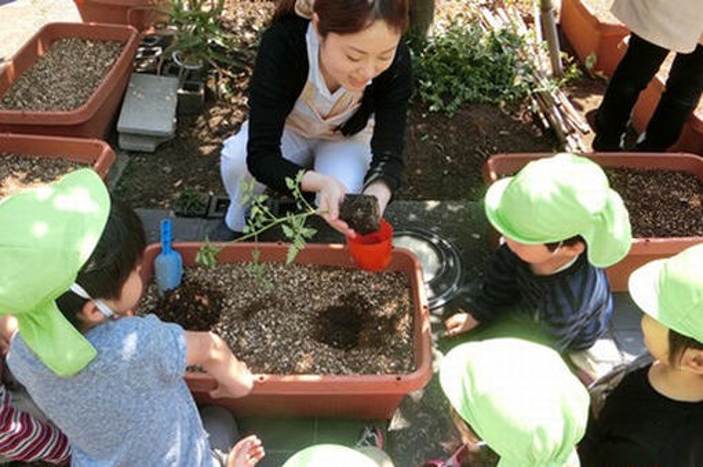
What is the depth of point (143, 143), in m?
3.389
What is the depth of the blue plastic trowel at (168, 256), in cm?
231.6
